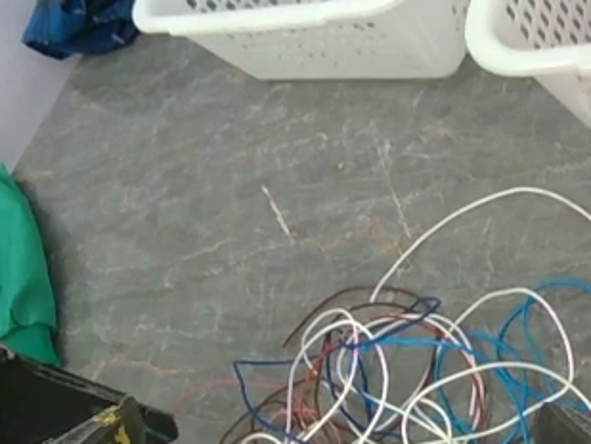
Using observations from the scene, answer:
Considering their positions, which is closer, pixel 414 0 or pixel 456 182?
pixel 414 0

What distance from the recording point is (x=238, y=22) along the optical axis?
485 mm

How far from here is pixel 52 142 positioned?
0.768 metres

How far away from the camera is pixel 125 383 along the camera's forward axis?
20.72 inches

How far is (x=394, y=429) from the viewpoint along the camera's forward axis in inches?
15.36

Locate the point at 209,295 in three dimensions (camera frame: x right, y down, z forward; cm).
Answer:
(-6.0, 5.2, 52.8)

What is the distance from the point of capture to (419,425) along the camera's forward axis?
1.257 feet

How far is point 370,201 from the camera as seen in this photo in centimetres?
49.3

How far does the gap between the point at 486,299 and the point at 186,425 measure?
0.208m

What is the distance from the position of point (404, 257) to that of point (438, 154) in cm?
7.6

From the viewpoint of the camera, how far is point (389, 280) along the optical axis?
449 millimetres

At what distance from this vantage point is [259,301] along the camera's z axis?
0.499m

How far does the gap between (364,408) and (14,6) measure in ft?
2.135

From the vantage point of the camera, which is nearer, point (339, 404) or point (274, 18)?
point (339, 404)

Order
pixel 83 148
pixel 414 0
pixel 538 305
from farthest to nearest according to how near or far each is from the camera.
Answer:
pixel 83 148 → pixel 414 0 → pixel 538 305

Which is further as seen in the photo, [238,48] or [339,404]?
[238,48]

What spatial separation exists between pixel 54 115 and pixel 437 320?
529mm

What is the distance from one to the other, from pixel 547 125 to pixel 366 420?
0.205 metres

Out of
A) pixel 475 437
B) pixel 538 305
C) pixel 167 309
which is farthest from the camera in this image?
pixel 167 309

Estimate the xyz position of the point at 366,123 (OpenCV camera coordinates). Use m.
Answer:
(0.050, -0.068, 0.535)

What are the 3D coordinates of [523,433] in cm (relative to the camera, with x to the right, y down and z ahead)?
(11.2, 10.3, 35.1)

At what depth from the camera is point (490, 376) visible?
37.7 cm

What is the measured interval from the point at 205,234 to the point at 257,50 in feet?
0.449
